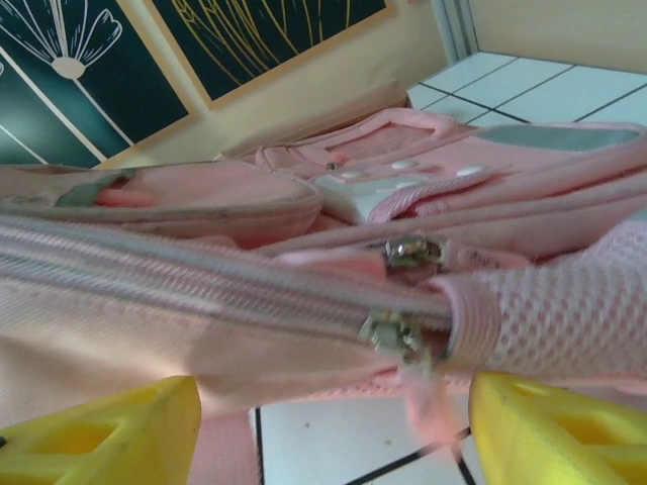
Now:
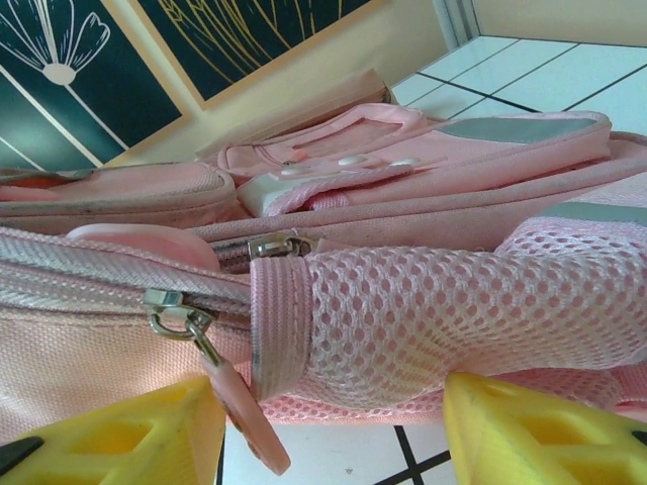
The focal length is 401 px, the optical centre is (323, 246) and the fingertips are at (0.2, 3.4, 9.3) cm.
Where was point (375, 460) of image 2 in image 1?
[411, 432]
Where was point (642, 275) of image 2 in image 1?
out of view
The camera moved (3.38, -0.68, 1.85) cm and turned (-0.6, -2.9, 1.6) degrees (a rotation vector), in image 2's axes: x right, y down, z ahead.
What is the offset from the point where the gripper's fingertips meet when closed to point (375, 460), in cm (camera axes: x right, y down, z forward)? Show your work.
Same point in image 1: (411, 432)
Lens distortion: small
With the camera's turn undone = (411, 432) rotated by (0.6, 2.9, -1.6) degrees = (437, 426)
Disparity in x = 437 - 375 = 62 px
Pixels from centre = 437 - 323 = 114 px
Depth = (focal length × move right - pixels from centre × move ahead) / disparity = (401 × 3.38 - 114 × 1.85) / 62 = (1355.38 - 210.9) / 62 = 1144.48 / 62 = 18.5 cm
Right of the camera = (x - centre x) × depth / focal length = (375 - 323) × 18.5 / 401 = 2.4 cm
Down from the camera = (y - centre y) × depth / focal length = (460 - 246) × 18.5 / 401 = 9.9 cm
Offset = (right, down, depth) - fingertips = (2.4, 9.9, 18.5) - (0.2, 3.4, 9.3) = (2.2, 6.5, 9.2) cm
Between the fingers? no
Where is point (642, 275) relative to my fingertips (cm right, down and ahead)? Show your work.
Same point in image 1: out of view, so can't triangulate
Depth ≈ 8.4 cm
Right of the camera = (x - centre x) × depth / focal length = (642 - 323) × 8.4 / 401 = 6.7 cm
Down from the camera = (y - centre y) × depth / focal length = (275 - 246) × 8.4 / 401 = 0.6 cm
Offset = (right, down, depth) - fingertips = (6.7, 0.6, 8.4) - (0.2, 3.4, 9.3) = (6.5, -2.8, -0.9) cm
Between the fingers? no
